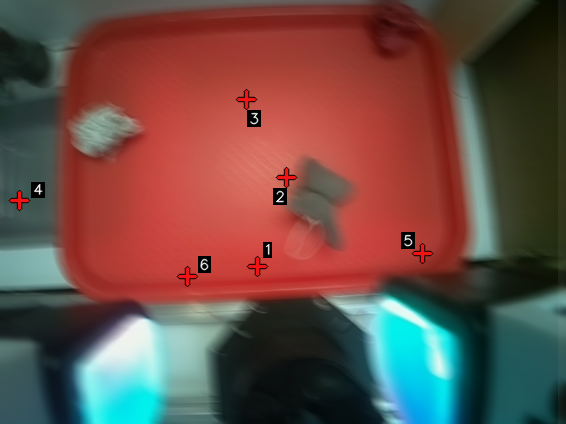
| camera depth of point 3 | 31.0 centimetres |
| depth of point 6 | 29.4 centimetres |
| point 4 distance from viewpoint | 31.5 centimetres |
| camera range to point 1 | 29.5 centimetres |
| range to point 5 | 30.0 centimetres |
